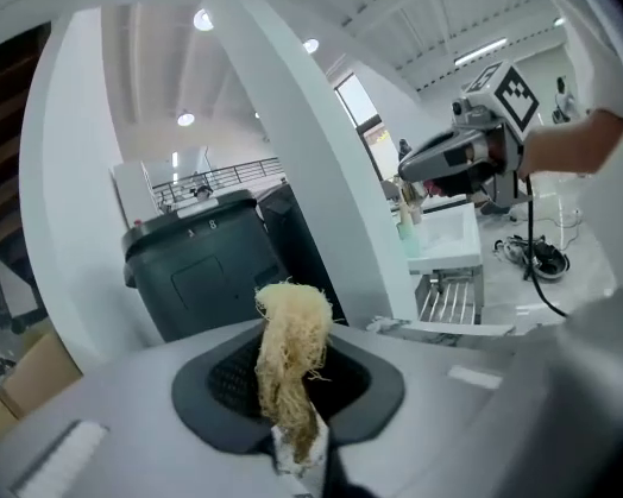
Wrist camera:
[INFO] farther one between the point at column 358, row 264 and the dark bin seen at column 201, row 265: the point at column 358, row 264
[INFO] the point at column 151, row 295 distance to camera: 40 centimeters
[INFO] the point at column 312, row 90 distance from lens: 45 centimeters
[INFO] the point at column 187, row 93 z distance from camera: 263 centimeters
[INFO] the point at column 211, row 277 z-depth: 51 centimeters
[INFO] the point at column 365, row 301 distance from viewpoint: 66 centimeters
